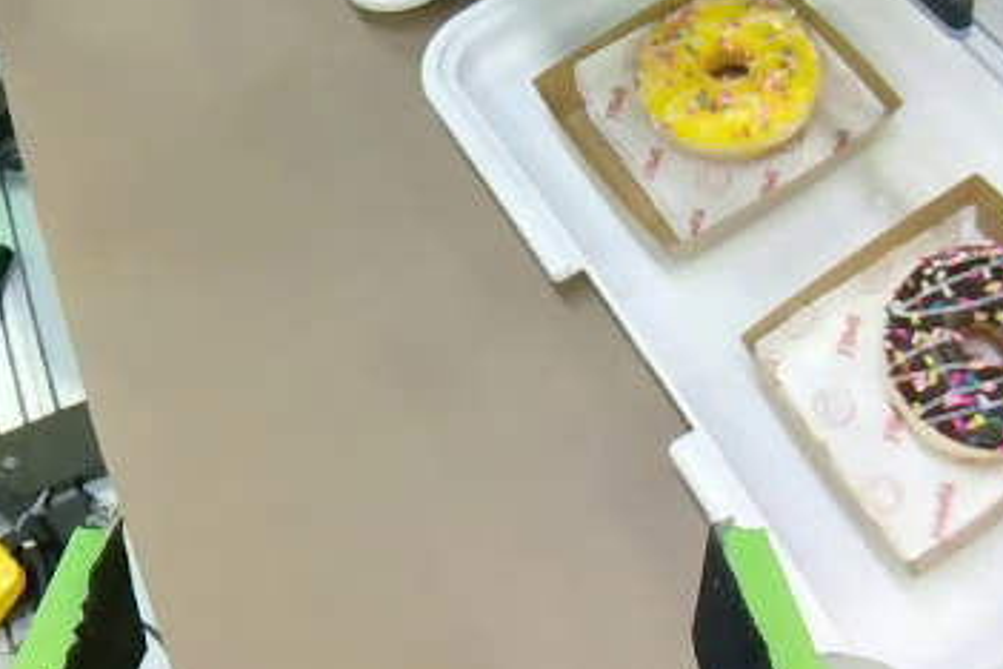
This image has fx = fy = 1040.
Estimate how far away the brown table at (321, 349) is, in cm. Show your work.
Real span ≈ 25.3 cm
Endpoints: (101, 423), (540, 277)
Span in the image = √((540 − 101)² + (423 − 277)²) = 463 px
Depth = focal length × real span ÷ span in the image = 1040 × 25.3 ÷ 463 = 56.8 cm
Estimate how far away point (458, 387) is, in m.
0.50
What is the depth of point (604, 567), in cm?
43.1
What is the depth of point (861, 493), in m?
0.40
